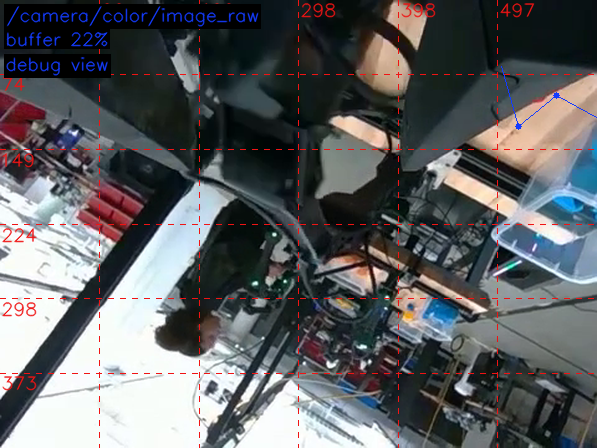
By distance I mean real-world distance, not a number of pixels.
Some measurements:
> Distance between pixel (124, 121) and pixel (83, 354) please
532 centimetres
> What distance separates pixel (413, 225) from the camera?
296 centimetres
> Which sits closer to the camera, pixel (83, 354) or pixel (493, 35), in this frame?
pixel (493, 35)
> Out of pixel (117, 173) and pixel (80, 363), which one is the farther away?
pixel (80, 363)
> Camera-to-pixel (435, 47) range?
8 centimetres
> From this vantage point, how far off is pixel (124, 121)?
8 centimetres
